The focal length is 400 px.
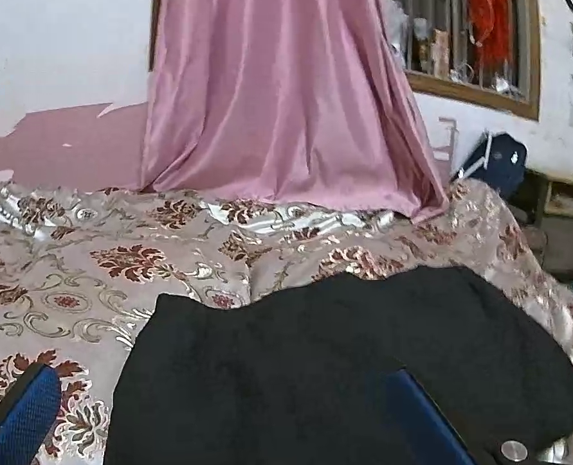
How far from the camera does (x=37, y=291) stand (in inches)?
20.53

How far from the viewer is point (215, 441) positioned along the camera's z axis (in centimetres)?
29.3

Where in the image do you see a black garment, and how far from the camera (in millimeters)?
(329, 385), 334 millimeters

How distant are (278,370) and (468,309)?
0.855ft

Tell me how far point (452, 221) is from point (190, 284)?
97.9 centimetres

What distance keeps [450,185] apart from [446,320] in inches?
44.95

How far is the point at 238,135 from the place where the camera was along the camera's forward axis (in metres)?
1.358

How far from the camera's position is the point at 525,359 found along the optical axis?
36.6 centimetres

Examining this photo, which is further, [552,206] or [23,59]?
[552,206]

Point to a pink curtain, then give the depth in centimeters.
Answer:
(283, 65), 133.6 centimeters

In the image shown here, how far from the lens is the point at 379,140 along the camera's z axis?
55.02 inches

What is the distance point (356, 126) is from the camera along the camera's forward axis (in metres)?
1.355

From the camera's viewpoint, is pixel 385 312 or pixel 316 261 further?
pixel 316 261

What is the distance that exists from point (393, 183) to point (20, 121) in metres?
1.455

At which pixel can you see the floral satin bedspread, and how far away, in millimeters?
(76, 269), 624 millimeters

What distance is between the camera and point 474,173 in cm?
150.4

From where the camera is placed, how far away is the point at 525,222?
135.1 centimetres

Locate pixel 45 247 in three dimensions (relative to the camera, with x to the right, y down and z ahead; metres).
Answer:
(-0.568, 0.031, 0.818)

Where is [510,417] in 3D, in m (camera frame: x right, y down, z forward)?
(0.222, 0.168, 0.305)

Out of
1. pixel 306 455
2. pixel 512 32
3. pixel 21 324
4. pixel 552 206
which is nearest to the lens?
pixel 306 455
